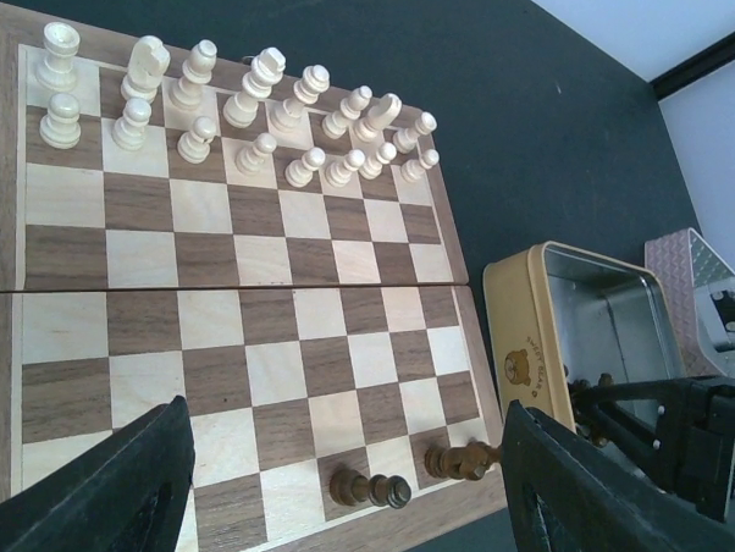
How much lateral travel brings the tool tip in line with the pale chessmen @ (186, 92)? Measure in cm. Number only. Positive means right.
-8.8
How far away from the viewer does the pale chessmen @ (186, 92) sit? Measure in cm. Number only.
25.4
